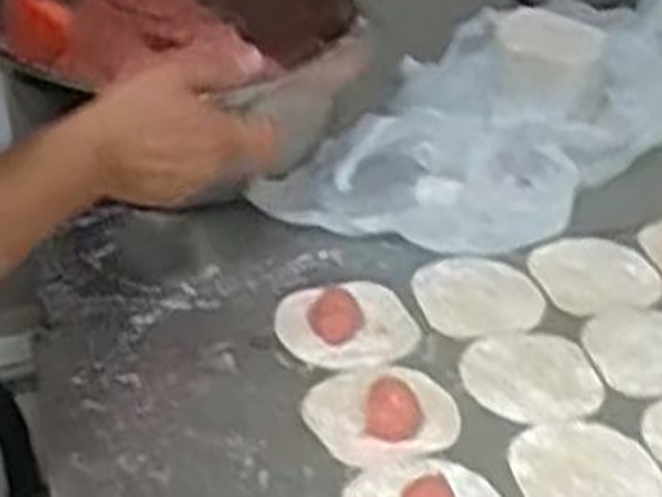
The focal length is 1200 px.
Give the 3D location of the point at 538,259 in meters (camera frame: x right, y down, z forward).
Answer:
(0.144, 0.008, 0.830)

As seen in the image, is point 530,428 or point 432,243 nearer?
point 530,428

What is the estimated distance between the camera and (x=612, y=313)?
79.3cm

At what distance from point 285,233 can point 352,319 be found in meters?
0.111

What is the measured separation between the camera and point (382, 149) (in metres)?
0.902

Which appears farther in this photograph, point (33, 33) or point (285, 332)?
point (33, 33)

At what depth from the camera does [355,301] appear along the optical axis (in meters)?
0.789

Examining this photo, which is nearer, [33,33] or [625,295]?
[625,295]

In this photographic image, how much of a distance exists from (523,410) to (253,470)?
16.9cm

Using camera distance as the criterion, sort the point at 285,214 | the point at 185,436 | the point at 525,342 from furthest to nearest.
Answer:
the point at 285,214 → the point at 525,342 → the point at 185,436

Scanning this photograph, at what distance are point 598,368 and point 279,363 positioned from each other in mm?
202

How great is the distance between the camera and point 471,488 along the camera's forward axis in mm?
682

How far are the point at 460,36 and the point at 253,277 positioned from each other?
0.328 metres

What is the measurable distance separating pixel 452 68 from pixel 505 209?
208 millimetres

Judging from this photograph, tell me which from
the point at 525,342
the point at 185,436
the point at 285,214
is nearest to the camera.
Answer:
the point at 185,436

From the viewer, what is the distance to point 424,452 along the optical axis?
0.700 metres

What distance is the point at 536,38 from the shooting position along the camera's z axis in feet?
3.161

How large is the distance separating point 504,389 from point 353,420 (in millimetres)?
100

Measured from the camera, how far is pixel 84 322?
79.2 centimetres

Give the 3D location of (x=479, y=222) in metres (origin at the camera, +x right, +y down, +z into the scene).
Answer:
(0.104, -0.018, 0.836)

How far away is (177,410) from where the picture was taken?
0.730m

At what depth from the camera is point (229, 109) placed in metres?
0.774

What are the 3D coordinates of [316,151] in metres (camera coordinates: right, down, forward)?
(-0.011, -0.073, 0.898)
